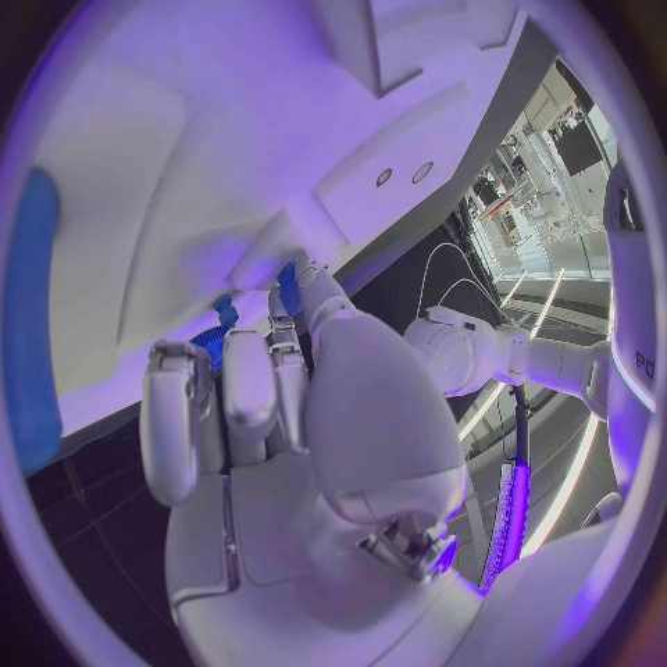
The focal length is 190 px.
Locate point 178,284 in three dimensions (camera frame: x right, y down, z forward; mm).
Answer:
(-77, -20, 78)

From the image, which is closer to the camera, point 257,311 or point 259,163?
point 259,163

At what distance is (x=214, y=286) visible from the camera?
0.345ft

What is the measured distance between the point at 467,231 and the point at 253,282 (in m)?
0.70

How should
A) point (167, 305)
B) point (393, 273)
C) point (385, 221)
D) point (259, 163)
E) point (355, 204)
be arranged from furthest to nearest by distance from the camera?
point (393, 273)
point (385, 221)
point (355, 204)
point (167, 305)
point (259, 163)

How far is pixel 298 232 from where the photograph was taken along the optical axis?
0.354 feet

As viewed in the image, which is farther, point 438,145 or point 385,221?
point 385,221

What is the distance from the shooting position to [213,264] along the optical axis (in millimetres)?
88

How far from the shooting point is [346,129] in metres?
0.07

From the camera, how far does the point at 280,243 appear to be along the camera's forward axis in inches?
4.08

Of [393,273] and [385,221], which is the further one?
[393,273]

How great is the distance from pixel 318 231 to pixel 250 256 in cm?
5.2

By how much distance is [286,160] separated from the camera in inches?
2.54

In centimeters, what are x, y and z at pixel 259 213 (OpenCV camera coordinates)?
(-3.3, -4.6, 8.1)

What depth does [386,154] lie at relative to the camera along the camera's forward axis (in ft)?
0.27

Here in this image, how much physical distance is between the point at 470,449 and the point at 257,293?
369.2 centimetres

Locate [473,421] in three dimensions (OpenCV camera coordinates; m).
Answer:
(1.871, 0.921, 1.870)

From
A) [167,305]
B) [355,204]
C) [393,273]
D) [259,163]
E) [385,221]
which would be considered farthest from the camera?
[393,273]

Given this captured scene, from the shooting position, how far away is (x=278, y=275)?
13.2 cm

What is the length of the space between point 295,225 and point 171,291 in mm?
74

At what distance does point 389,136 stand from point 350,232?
76mm

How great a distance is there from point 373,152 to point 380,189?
35 mm

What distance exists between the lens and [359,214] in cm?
12.9
